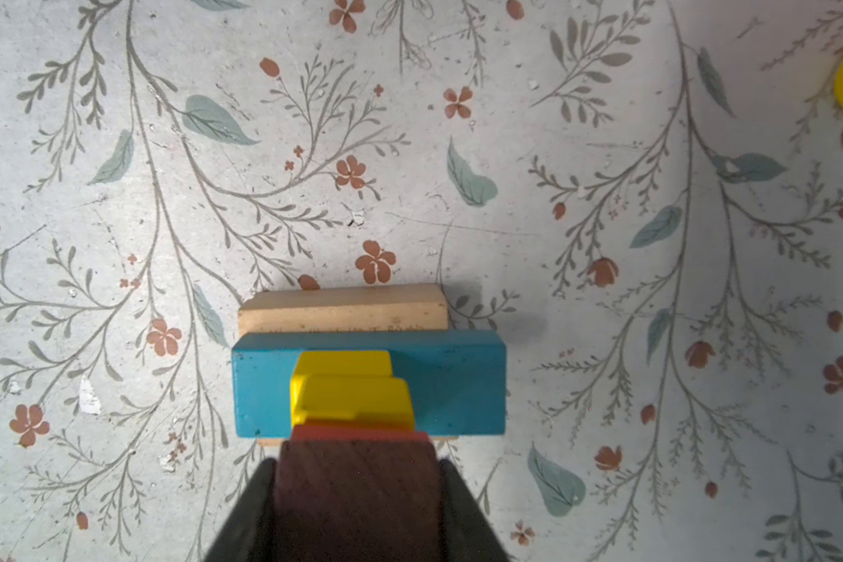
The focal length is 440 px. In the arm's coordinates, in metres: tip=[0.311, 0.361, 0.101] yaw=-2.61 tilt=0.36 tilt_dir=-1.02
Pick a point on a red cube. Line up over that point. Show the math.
Red cube: at (358, 429)
Going straight down, the gripper lands at: (353, 486)
Gap right in the image ≈ 0.001 m
Gap up in the image ≈ 0.011 m
Image right, in the arm's axes = (cos(yaw), sin(yaw)) = (cos(-2.61), sin(-2.61)) = (-0.862, -0.507)
Image up, in the arm's axes = (-sin(yaw), cos(yaw)) = (0.507, -0.862)
Move = gap right × image right + gap up × image up = 0.001 × (-0.862, -0.507) + 0.011 × (0.507, -0.862) = (0.005, -0.010) m
Target = tip + move = (0.311, 0.361) + (0.005, -0.010) = (0.316, 0.351) m
Length of the move = √(0.005² + (-0.010)²) = 0.011 m
Lined up to begin with (within 0.02 m)? 0.011 < 0.02, so yes
